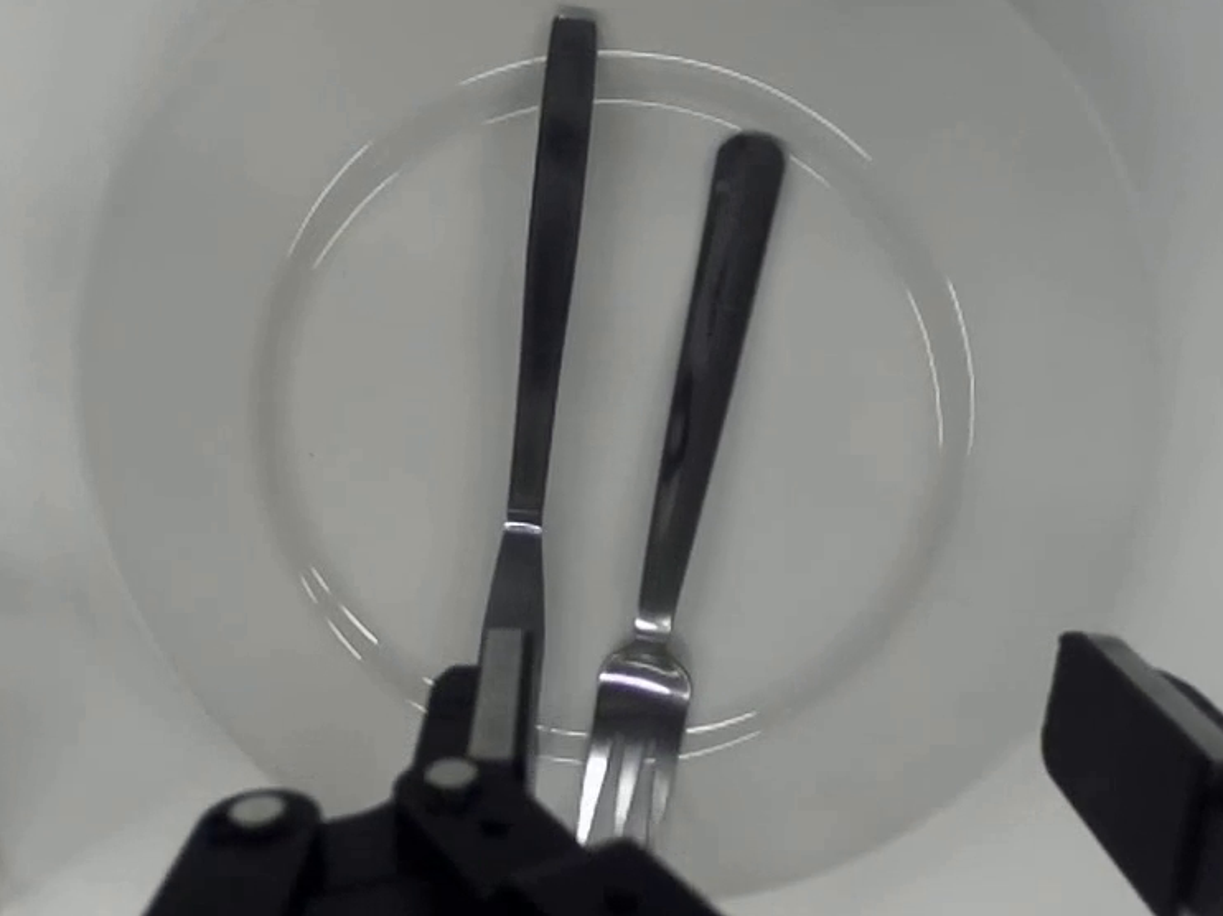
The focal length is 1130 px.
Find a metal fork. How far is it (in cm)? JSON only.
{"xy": [641, 689], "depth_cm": 30.1}
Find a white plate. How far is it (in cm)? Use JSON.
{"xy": [304, 277], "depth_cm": 27.7}
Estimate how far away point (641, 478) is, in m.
0.289
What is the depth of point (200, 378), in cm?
28.1
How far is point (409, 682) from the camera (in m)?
0.314
